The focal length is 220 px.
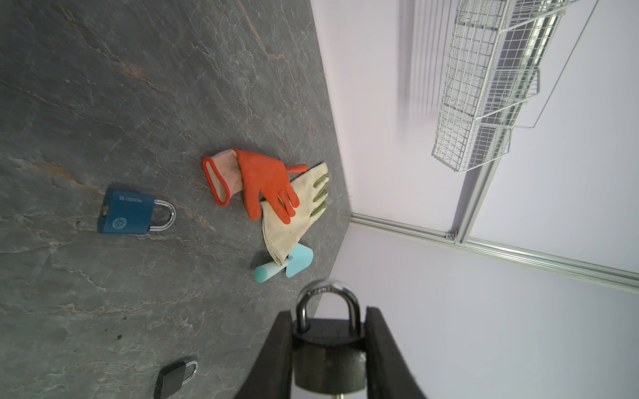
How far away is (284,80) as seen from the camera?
1.298 ft

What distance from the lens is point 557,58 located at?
1.211 ft

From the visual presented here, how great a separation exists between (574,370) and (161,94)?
98.0 cm

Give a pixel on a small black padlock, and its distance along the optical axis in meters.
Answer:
[170,380], 0.274 meters

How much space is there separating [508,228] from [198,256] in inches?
32.13

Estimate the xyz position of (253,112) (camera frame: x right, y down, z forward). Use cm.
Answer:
(-10.7, -12.0, 34.3)

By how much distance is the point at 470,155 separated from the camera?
1.825 feet

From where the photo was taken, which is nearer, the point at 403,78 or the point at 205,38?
the point at 205,38

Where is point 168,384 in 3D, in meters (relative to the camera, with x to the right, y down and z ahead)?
(-0.188, 0.213, 0.272)

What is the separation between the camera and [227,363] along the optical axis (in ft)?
1.23

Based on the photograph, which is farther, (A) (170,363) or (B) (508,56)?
(B) (508,56)

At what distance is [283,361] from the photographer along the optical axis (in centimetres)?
6.9

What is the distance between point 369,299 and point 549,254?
1.847 feet

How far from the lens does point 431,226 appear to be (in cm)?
82.7

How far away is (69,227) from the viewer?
0.602 ft

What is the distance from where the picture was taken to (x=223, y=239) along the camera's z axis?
12.87 inches

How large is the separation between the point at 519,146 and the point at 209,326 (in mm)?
680

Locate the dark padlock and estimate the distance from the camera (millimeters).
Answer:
(328, 359), 76 millimeters

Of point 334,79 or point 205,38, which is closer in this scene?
point 205,38
